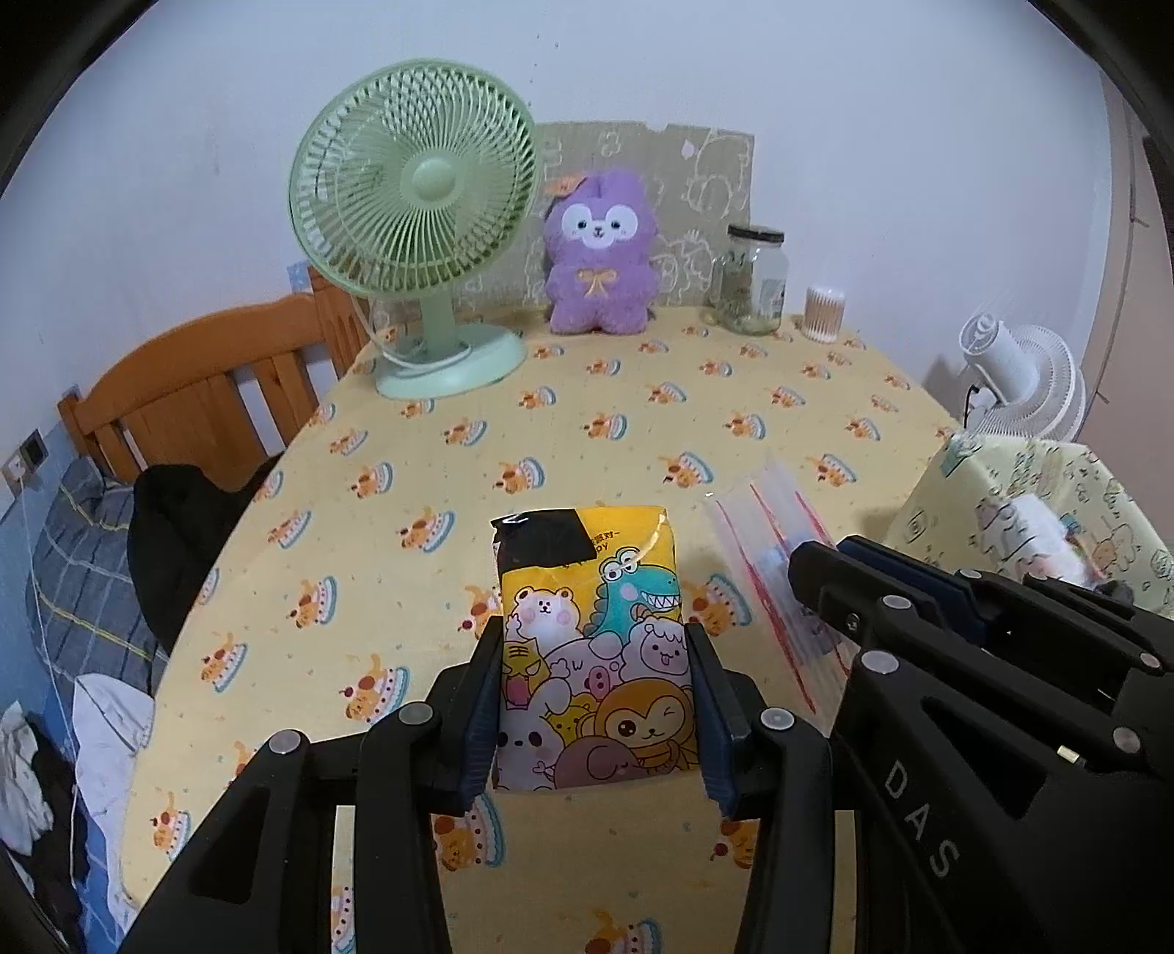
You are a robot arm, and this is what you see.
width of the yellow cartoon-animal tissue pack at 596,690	0.042 m
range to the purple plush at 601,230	0.454 m
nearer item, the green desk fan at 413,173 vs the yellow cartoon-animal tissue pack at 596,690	the yellow cartoon-animal tissue pack
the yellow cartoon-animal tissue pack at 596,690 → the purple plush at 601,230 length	0.516 m
